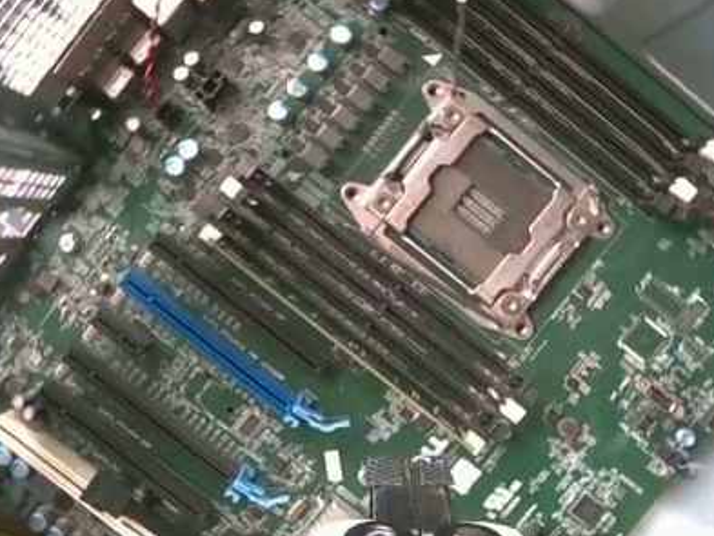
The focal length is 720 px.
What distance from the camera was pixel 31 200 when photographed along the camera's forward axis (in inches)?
11.01

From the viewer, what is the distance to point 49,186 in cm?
28.5

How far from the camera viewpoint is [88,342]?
1.024 ft

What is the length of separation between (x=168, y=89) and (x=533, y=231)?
16.7 cm

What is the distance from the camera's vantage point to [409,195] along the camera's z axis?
302 mm

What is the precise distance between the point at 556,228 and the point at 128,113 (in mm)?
189

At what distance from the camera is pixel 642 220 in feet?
1.014

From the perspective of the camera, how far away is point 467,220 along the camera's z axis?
0.306 metres

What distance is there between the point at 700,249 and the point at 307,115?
0.180 m

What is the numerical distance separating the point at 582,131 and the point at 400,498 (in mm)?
216

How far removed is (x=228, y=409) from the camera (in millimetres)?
313

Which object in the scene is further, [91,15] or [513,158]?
[513,158]

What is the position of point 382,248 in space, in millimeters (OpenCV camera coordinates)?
(11, -8, 302)

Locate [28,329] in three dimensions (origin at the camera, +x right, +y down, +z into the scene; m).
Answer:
(-0.143, 0.027, 0.312)

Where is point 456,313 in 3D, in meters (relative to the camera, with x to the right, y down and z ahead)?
(0.043, 0.020, 0.311)

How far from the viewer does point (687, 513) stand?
1.095ft

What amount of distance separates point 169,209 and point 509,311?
0.498ft

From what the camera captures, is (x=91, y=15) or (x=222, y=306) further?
(x=222, y=306)

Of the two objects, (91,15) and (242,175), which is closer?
(91,15)

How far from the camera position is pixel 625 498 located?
1.036ft

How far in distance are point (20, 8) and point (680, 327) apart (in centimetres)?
28.5
